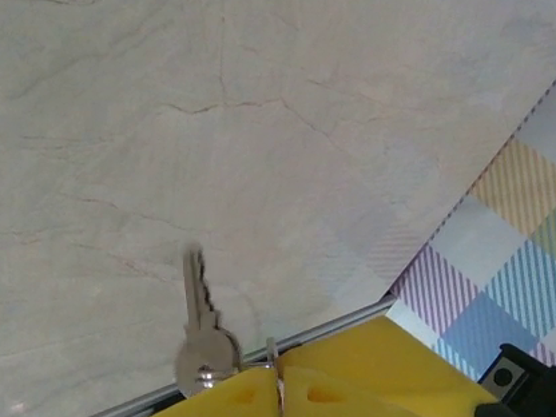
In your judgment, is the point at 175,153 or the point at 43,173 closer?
the point at 43,173

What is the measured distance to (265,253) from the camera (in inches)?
14.05

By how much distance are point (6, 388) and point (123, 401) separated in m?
0.12

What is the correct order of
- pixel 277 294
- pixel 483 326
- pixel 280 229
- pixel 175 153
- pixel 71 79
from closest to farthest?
pixel 71 79, pixel 175 153, pixel 280 229, pixel 277 294, pixel 483 326

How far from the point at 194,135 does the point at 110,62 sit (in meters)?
0.06

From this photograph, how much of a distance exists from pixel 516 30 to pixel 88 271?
34.2cm

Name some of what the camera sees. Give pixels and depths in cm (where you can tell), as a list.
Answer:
- key (198, 322)
- pale marble table (58, 76): 16.7 cm

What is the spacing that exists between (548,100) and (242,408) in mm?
645

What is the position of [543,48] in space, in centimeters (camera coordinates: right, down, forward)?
(23.1, -13.9, 45.2)

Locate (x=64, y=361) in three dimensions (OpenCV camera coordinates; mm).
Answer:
(-116, 83, 284)

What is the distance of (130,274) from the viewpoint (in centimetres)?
26.9

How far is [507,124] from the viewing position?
534 mm

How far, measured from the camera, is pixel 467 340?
684 mm

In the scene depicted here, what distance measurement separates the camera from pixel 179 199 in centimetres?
25.5

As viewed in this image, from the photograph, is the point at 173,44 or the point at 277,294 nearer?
the point at 173,44

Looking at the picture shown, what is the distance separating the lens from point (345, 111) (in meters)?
0.30

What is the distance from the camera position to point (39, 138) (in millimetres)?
178

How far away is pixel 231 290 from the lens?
14.28 inches
